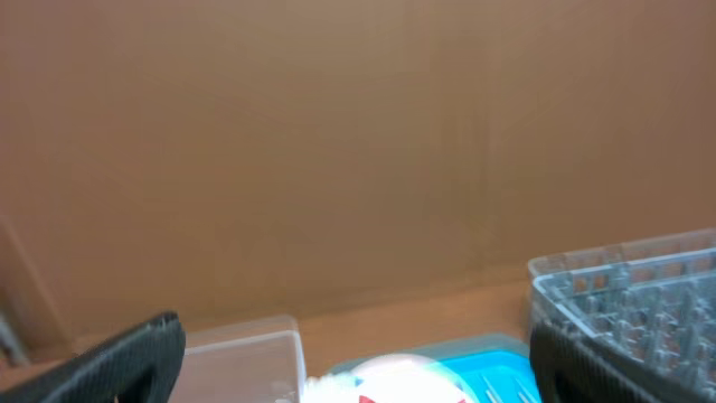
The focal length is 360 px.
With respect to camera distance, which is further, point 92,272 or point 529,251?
point 529,251

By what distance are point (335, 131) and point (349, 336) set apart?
339 mm

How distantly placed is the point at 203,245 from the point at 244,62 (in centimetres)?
31.1

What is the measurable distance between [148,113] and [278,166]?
206 mm

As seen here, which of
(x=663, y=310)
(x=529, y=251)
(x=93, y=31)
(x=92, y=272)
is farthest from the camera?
(x=529, y=251)

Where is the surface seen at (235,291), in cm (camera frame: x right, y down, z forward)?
(-22.4, 16.1, 65.8)

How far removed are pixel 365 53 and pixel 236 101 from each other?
0.686ft

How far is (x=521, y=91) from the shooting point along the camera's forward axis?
0.60 metres

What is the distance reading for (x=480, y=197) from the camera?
65.8 centimetres

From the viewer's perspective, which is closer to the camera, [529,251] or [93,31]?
[93,31]

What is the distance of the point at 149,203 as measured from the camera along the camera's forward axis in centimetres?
58.9

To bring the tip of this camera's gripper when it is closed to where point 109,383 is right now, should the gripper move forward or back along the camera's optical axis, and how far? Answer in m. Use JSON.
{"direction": "back", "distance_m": 0.027}

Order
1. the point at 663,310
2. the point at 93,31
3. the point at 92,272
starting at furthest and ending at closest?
the point at 92,272 → the point at 663,310 → the point at 93,31

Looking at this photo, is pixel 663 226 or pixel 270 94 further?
pixel 663 226

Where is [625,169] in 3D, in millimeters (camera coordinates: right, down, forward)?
(506, -62, 682)

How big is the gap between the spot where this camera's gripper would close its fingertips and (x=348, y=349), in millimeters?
523

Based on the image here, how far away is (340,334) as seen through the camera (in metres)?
0.61

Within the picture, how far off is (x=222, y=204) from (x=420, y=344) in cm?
39.3

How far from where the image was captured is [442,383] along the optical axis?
1.544 ft

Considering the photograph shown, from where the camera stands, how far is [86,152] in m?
0.55

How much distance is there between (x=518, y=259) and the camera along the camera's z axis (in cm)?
71.2

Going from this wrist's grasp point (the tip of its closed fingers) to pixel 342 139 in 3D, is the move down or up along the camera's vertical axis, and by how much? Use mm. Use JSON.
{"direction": "up", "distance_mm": 136}

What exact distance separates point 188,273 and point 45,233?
0.23 meters

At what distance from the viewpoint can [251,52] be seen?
0.53 metres

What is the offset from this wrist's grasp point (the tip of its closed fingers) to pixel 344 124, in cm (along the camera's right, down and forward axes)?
(-2.3, -15.8, 48.8)

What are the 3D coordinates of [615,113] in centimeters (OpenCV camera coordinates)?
(45.8, -15.8, 64.1)

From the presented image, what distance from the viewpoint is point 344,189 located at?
24.38 inches
